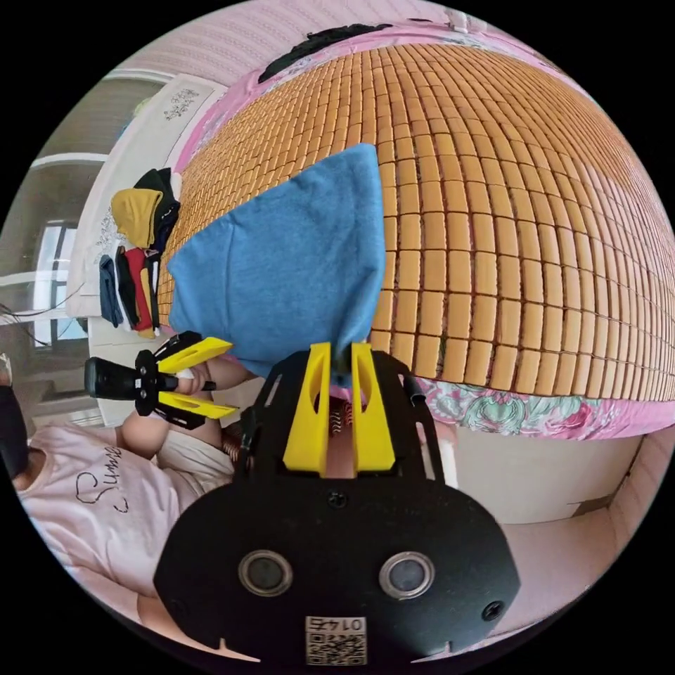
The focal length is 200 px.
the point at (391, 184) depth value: 0.19 metres
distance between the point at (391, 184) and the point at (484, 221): 0.12 metres
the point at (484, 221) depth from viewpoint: 0.15 metres
